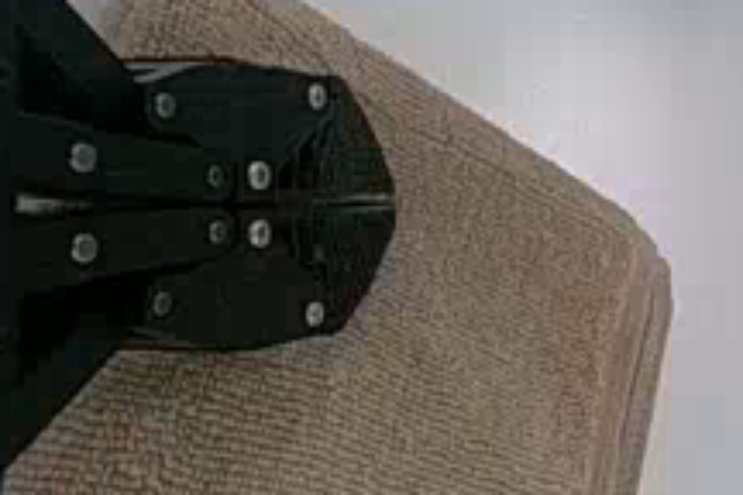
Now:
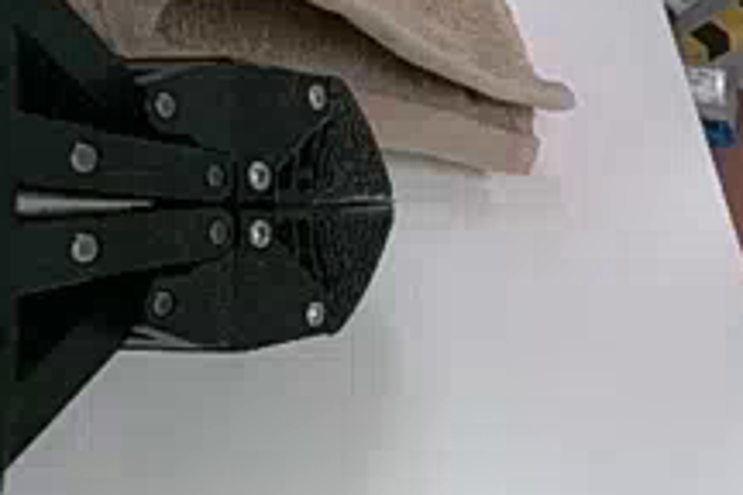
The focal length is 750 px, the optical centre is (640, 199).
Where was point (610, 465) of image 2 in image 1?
out of view
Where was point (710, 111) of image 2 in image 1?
out of view
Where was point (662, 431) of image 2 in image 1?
out of view
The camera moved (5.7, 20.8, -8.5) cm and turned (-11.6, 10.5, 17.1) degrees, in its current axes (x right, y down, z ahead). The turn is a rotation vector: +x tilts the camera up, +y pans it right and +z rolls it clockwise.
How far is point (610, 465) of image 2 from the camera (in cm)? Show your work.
In image 1: out of view, so can't triangulate
Estimated depth ~ 27.5 cm
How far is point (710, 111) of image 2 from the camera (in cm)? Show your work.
In image 1: out of view, so can't triangulate
Estimated depth ~ 216.8 cm
